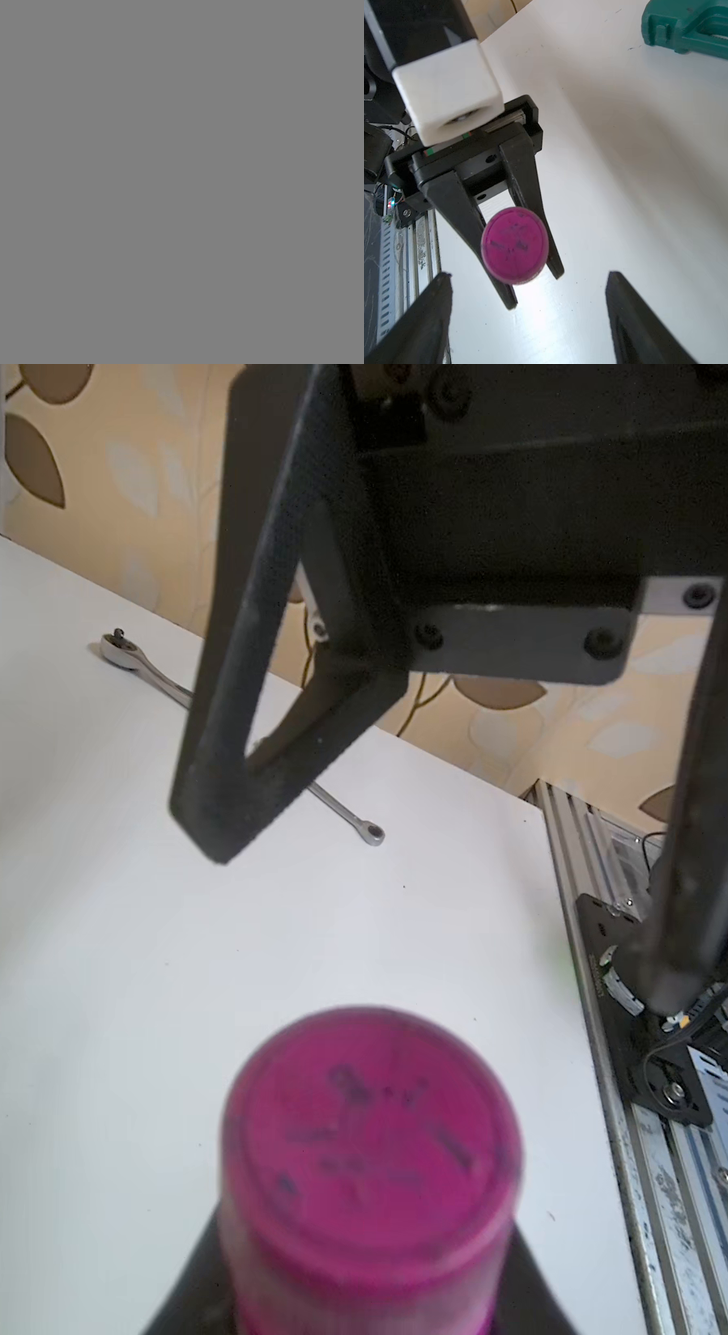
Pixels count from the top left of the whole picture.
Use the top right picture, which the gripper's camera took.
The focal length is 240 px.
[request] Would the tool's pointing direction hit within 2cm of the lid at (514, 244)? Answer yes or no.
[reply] Yes
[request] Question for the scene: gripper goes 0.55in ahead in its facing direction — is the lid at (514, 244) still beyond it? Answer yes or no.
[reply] Yes
